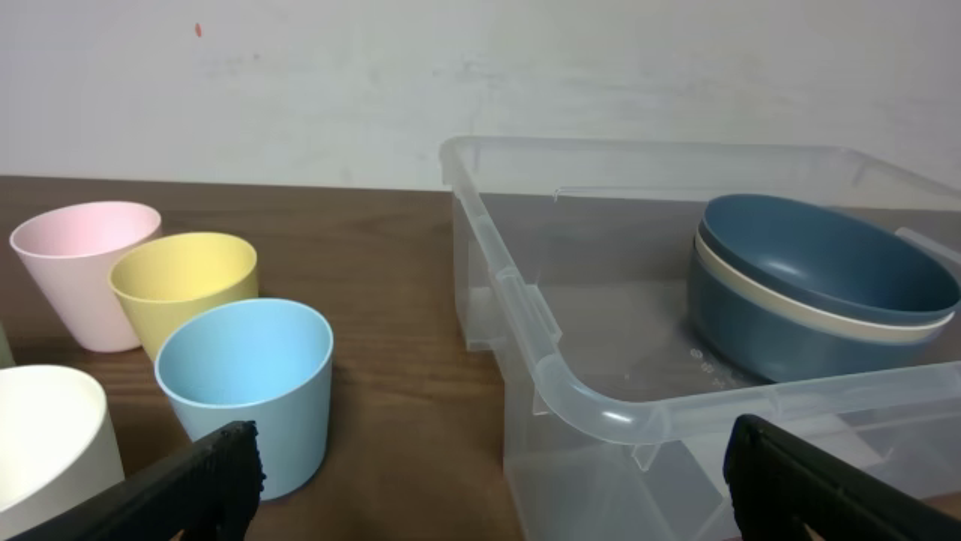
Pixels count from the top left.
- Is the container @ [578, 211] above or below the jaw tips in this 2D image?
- In the 2D image, the container @ [578, 211] is above the jaw tips.
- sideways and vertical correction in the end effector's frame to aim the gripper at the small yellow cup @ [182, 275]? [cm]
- It's 19.5 cm left and 6.8 cm down.
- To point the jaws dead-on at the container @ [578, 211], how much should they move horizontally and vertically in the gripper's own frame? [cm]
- The gripper should go 8.1 cm right and 6.4 cm down.
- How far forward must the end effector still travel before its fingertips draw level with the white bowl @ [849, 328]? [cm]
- About 18.8 cm, forward only.
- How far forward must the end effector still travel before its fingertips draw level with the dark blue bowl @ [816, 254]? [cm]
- About 31.1 cm, forward only.
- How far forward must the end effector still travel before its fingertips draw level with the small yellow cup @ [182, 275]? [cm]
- About 20.8 cm, forward only.
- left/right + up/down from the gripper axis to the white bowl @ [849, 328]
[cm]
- Move 23.1 cm right and 9.4 cm down.
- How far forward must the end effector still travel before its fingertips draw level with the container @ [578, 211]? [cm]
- About 32.6 cm, forward only.
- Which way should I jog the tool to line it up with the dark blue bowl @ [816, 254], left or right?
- Right, no doubt.
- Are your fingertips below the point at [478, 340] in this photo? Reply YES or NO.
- YES.
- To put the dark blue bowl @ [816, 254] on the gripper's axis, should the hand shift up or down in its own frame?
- Go down.
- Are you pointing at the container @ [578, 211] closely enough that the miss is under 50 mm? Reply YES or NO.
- NO
